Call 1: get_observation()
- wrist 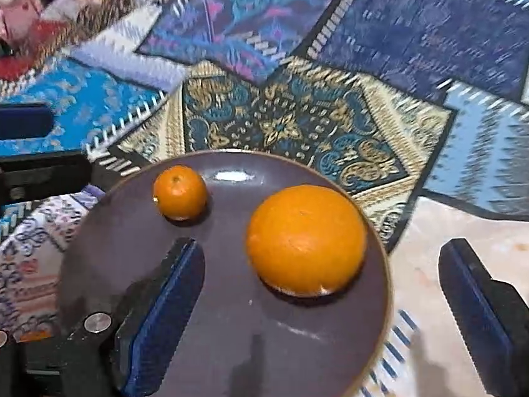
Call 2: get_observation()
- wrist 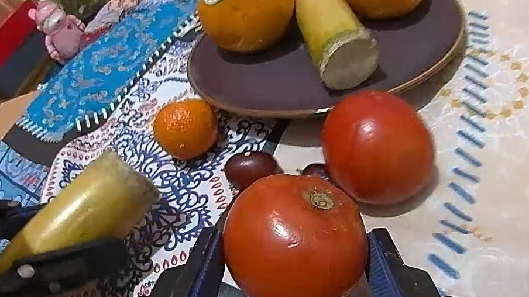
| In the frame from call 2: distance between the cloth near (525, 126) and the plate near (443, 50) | 6.2 cm. |
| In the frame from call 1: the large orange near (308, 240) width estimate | 6.4 cm. |
